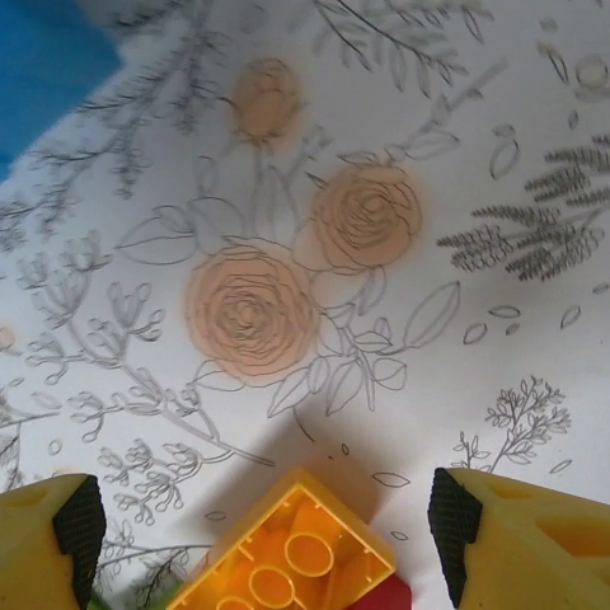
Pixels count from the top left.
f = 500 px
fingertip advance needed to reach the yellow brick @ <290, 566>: 2.0 centimeters
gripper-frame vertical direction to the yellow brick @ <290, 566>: down
